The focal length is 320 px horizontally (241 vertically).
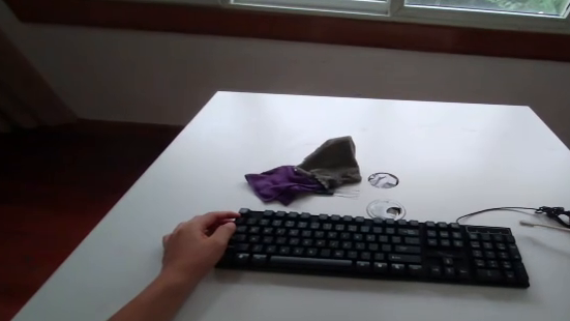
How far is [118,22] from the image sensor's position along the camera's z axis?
166.0 centimetres

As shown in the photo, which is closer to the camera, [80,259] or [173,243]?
[173,243]

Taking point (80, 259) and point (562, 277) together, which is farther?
point (80, 259)

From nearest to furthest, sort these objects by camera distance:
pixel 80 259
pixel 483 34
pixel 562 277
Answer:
pixel 562 277 < pixel 80 259 < pixel 483 34

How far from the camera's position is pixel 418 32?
53.05 inches

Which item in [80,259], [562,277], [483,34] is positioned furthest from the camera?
[483,34]

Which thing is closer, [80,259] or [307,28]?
[80,259]

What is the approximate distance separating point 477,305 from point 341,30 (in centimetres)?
141.3

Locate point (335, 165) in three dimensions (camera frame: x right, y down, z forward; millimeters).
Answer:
(99, 15, 631)

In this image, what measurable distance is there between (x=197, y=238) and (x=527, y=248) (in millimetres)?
490

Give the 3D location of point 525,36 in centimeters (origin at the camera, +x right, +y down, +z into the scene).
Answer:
(96.3, -66.6, 121.8)

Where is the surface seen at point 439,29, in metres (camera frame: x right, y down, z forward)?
(0.627, -0.695, 1.304)

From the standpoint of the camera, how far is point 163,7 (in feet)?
5.119

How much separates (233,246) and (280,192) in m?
0.154

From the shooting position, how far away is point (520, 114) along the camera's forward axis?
31.65 inches

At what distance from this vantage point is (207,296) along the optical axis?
1.410ft

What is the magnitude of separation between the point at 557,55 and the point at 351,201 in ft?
4.808

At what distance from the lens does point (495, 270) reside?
14.56 inches

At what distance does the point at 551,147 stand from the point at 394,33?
0.966 meters

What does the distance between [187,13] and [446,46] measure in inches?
42.72

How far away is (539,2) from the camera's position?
498.1 centimetres

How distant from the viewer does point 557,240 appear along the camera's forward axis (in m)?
0.418

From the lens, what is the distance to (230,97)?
39.41 inches
